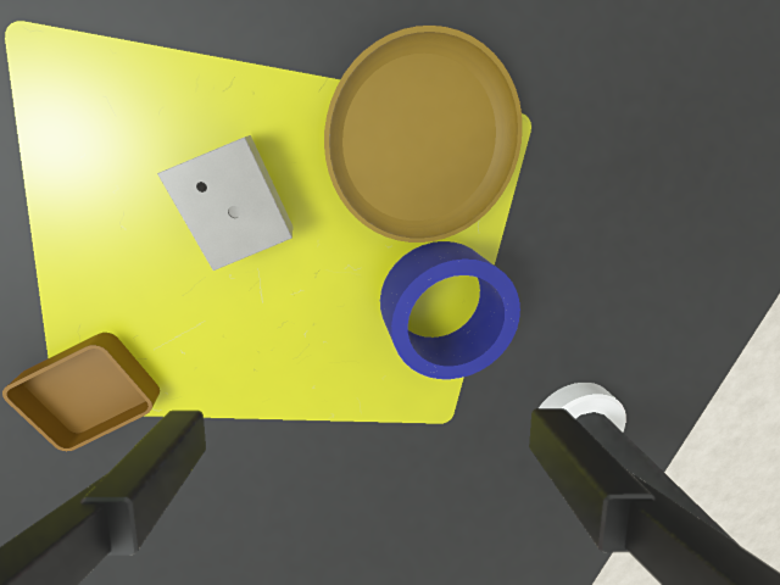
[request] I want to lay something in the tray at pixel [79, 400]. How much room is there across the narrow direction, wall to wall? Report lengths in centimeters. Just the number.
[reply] 7
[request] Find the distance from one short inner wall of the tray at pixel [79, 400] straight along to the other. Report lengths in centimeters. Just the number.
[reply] 8
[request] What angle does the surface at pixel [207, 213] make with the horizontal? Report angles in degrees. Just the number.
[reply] 0
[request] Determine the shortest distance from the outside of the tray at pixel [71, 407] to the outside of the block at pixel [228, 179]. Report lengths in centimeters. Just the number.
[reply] 11
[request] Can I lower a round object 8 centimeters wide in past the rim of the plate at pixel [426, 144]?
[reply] yes
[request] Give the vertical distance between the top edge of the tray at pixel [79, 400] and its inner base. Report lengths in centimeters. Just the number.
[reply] 2
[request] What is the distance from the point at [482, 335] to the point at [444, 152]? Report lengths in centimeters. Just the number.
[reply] 15
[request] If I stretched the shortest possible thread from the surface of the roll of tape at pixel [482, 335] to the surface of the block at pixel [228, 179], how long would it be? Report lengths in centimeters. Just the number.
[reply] 9
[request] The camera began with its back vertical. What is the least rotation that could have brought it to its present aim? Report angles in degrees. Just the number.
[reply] 65
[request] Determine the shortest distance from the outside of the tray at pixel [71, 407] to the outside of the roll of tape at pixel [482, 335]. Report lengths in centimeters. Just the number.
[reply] 20
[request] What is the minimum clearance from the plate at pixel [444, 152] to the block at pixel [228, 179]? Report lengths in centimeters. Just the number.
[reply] 4
